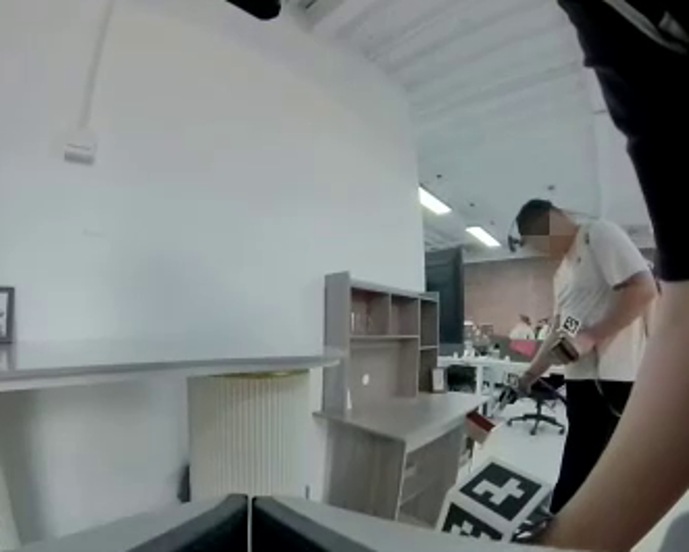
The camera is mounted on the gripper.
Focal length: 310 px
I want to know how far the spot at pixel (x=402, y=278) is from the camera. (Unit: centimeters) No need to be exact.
196 centimeters
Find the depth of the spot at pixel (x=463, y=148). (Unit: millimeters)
3318 millimeters
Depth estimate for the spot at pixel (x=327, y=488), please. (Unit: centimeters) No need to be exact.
125 centimeters
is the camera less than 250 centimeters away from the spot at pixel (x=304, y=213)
yep
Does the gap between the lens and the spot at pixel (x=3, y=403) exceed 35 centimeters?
yep
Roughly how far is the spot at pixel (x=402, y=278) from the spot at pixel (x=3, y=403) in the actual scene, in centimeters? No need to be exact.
195 centimeters
